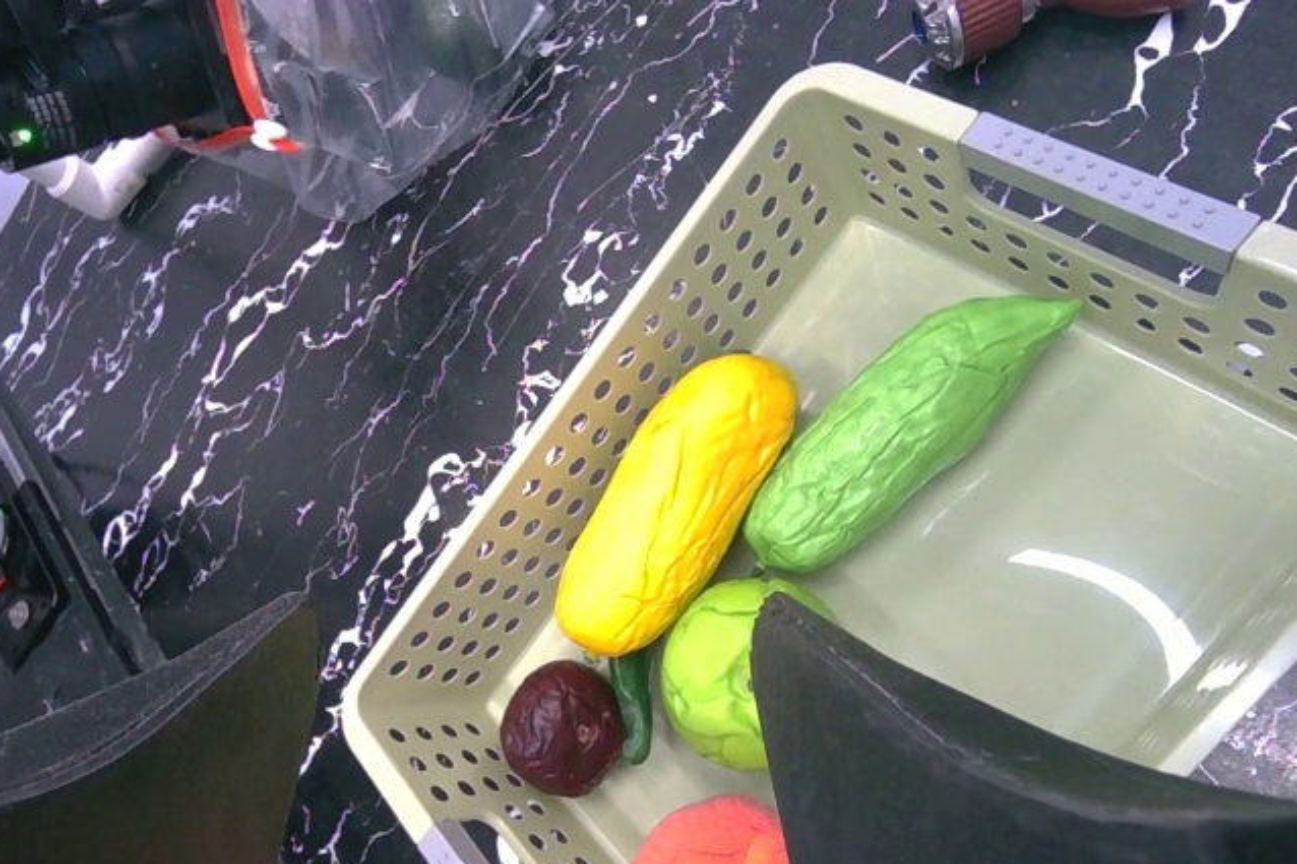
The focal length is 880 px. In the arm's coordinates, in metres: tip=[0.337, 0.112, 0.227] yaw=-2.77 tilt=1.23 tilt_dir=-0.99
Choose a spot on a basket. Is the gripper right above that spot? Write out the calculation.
Basket: at (1115, 572)
Spot straight below the gripper: (827, 692)
Gap right in the picture ≈ 0.097 m
Gap up in the picture ≈ 0.033 m
Picture right, in the arm's axes = (cos(yaw), sin(yaw)) = (cos(-2.77), sin(-2.77)) = (-0.932, -0.363)
Picture up, in the arm's axes = (-sin(yaw), cos(yaw)) = (0.363, -0.932)
Move = gap right × picture right + gap up × picture up = 0.097 × (-0.932, -0.363) + 0.033 × (0.363, -0.932) = (-0.078, -0.066) m
Goal = tip + move = (0.337, 0.112) + (-0.078, -0.066) = (0.259, 0.046) m
Length of the move = √((-0.078)² + (-0.066)²) = 0.102 m
Lined up (within 0.02 m)? 0.102 ≥ 0.02, so no
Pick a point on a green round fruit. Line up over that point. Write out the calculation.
Green round fruit: at (706, 653)
Spot straight below the gripper: (827, 692)
Gap right in the picture ≈ -0.023 m
Gap up in the picture ≈ 0.009 m
Picture right, in the arm's axes = (cos(yaw), sin(yaw)) = (cos(-2.77), sin(-2.77)) = (-0.932, -0.363)
Picture up, in the arm's axes = (-sin(yaw), cos(yaw)) = (0.363, -0.932)
Move = gap right × picture right + gap up × picture up = -0.023 × (-0.932, -0.363) + 0.009 × (0.363, -0.932) = (0.025, 0.000) m
Goal = tip + move = (0.337, 0.112) + (0.025, 0.000) = (0.362, 0.112) m
Length of the move = √(0.025² + 0.000²) = 0.025 m
Lined up to begin with (within 0.02 m)? 0.025 ≥ 0.02, so no
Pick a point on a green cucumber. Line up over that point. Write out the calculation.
Green cucumber: at (921, 403)
Spot straight below the gripper: (827, 692)
Gap right in the picture ≈ 0.050 m
Gap up in the picture ≈ 0.087 m
Picture right, in the arm's axes = (cos(yaw), sin(yaw)) = (cos(-2.77), sin(-2.77)) = (-0.932, -0.363)
Picture up, in the arm's axes = (-sin(yaw), cos(yaw)) = (0.363, -0.932)
Move = gap right × picture right + gap up × picture up = 0.050 × (-0.932, -0.363) + 0.087 × (0.363, -0.932) = (-0.015, -0.099) m
Goal = tip + move = (0.337, 0.112) + (-0.015, -0.099) = (0.322, 0.013) m
Length of the move = √((-0.015)² + (-0.099)²) = 0.100 m
Lined up to begin with (within 0.02 m)? 0.100 ≥ 0.02, so no
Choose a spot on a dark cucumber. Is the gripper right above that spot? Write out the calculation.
Dark cucumber: at (629, 667)
Spot straight below the gripper: (827, 692)
Gap right in the picture ≈ -0.068 m
Gap up in the picture ≈ 0.011 m
Picture right, in the arm's axes = (cos(yaw), sin(yaw)) = (cos(-2.77), sin(-2.77)) = (-0.932, -0.363)
Picture up, in the arm's axes = (-sin(yaw), cos(yaw)) = (0.363, -0.932)
Move = gap right × picture right + gap up × picture up = -0.068 × (-0.932, -0.363) + 0.011 × (0.363, -0.932) = (0.067, 0.014) m
Goal = tip + move = (0.337, 0.112) + (0.067, 0.014) = (0.404, 0.126) m
Length of the move = √(0.067² + 0.014²) = 0.068 m
Lined up (within 0.02 m)? 0.068 ≥ 0.02, so no
